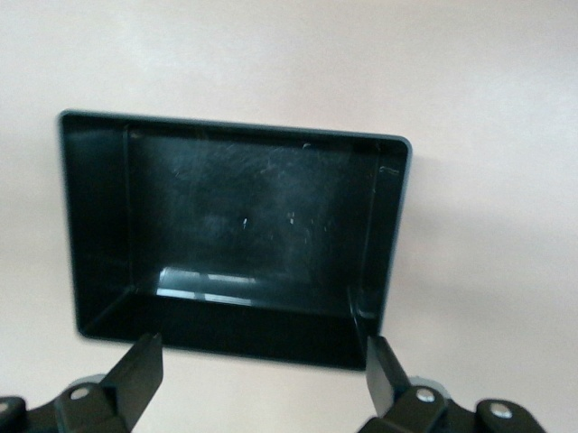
Is the box located at (226,238) inside 0.1 meters of the manipulator's finger tips?
A: Yes
B: No
Answer: B
